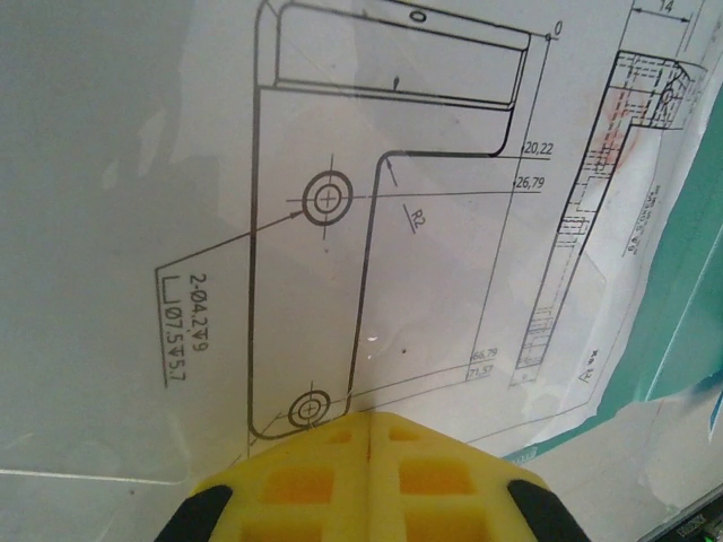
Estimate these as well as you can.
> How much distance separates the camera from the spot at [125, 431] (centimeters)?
About 6.4 centimeters.
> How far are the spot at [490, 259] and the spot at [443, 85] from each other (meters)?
About 0.036 meters.
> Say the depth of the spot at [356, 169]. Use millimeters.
About 65 millimeters.
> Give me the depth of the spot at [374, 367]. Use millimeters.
About 85 millimeters.
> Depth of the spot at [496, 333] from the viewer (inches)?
About 3.9 inches.
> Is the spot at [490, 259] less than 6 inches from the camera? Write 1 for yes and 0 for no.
1
